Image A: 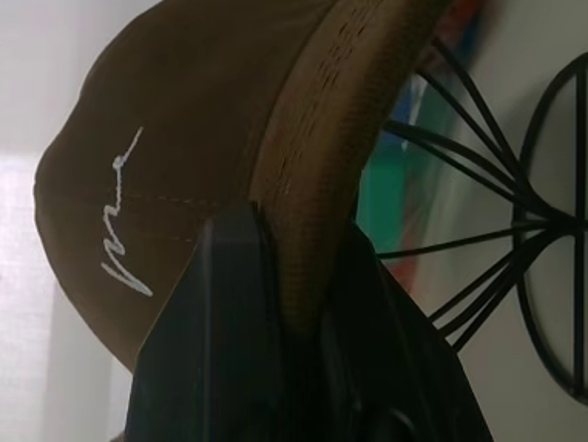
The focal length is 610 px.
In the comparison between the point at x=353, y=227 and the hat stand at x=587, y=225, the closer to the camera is the point at x=353, y=227.
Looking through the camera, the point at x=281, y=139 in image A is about 10.3 cm away.
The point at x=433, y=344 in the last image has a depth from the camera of 7.3 cm.
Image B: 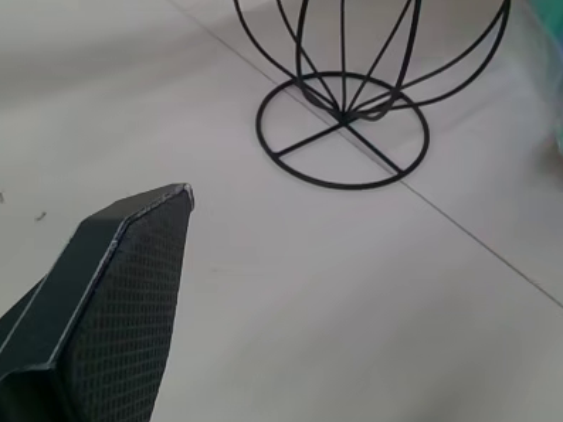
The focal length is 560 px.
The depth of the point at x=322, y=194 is 34.5 cm.
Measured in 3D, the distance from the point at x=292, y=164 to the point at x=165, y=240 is 27.4 cm.
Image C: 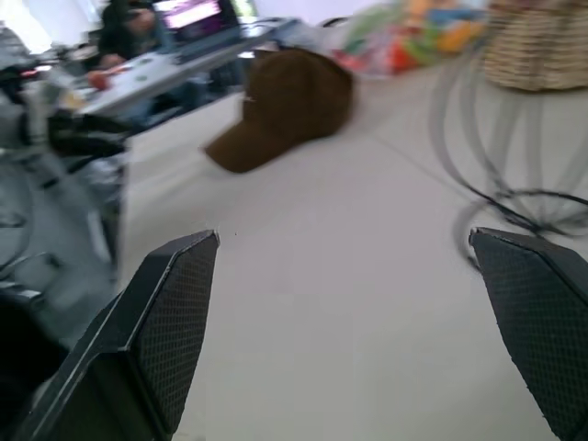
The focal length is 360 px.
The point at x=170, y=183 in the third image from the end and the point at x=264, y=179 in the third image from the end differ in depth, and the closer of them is the point at x=264, y=179 in the third image from the end.
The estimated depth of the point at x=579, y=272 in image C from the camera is 6.8 cm.
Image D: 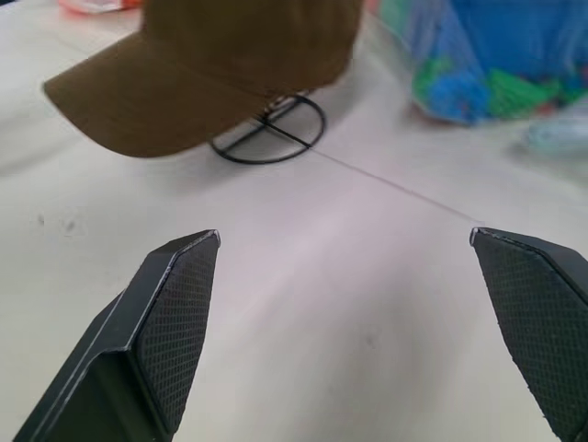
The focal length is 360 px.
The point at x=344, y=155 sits 33.9 cm from the camera.
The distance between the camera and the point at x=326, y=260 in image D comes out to 26.2 cm.
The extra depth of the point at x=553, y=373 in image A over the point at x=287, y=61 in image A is 15.6 cm.
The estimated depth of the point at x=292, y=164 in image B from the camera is 36.0 cm.
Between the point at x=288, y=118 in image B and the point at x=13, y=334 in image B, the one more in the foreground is the point at x=13, y=334 in image B.
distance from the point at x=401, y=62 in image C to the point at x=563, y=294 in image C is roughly 64.5 cm
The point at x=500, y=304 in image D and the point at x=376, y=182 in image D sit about 23.2 cm from each other.
